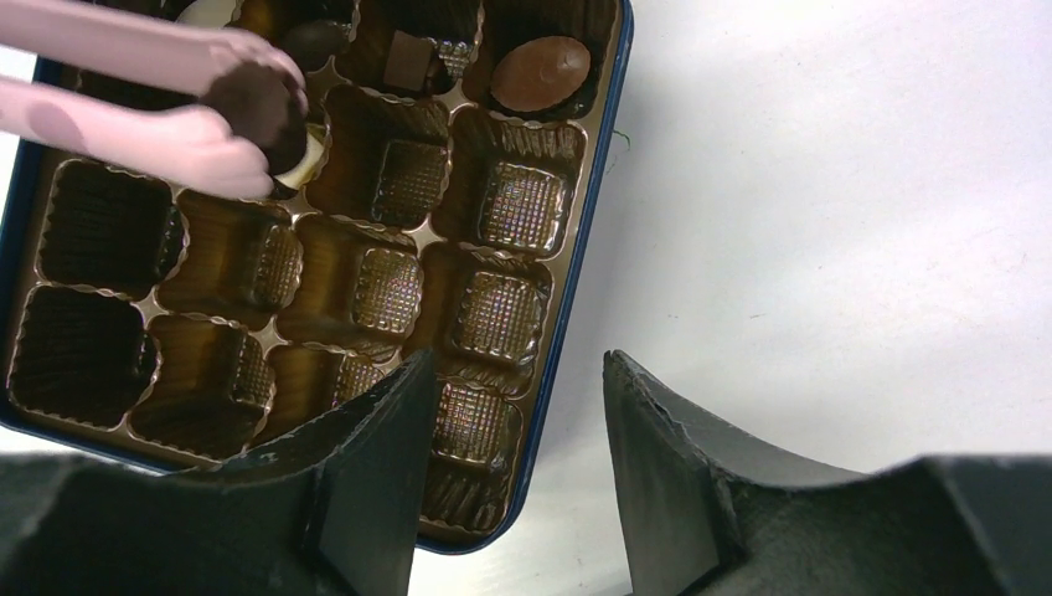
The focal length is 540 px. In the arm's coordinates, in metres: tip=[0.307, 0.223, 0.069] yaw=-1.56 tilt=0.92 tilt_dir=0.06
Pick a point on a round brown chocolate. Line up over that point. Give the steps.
Round brown chocolate: at (542, 71)
Where the gripper would land: (530, 347)
Gap right in the picture ≈ 0.006 m
Gap up in the picture ≈ 0.099 m
Picture right, in the arm's axes = (cos(yaw), sin(yaw)) = (cos(-1.56), sin(-1.56)) = (0.011, -1.000)
Picture up, in the arm's axes = (-sin(yaw), cos(yaw)) = (1.000, 0.011)
Move = gap right * picture right + gap up * picture up = 0.006 * (0.011, -1.000) + 0.099 * (1.000, 0.011) = (0.099, -0.005) m
New position = tip + move = (0.307, 0.223) + (0.099, -0.005) = (0.406, 0.218) m
Length of the move = sqrt(0.099^2 + (-0.005)^2) = 0.099 m
Already lined up (within 0.02 m)? 0.099 >= 0.02, so no
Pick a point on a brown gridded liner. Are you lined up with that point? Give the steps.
Brown gridded liner: at (217, 316)
Where the gripper would land: (530, 347)
Gap right in the picture ≈ -0.105 m
Gap up in the picture ≈ 0.012 m
Picture right, in the arm's axes = (cos(yaw), sin(yaw)) = (cos(-1.56), sin(-1.56)) = (0.011, -1.000)
Picture up, in the arm's axes = (-sin(yaw), cos(yaw)) = (1.000, 0.011)
Move = gap right * picture right + gap up * picture up = -0.105 * (0.011, -1.000) + 0.012 * (1.000, 0.011) = (0.011, 0.105) m
New position = tip + move = (0.307, 0.223) + (0.011, 0.105) = (0.318, 0.328) m
Length of the move = sqrt(0.011^2 + 0.105^2) = 0.106 m
Lined up (within 0.02 m)? 0.106 >= 0.02, so no
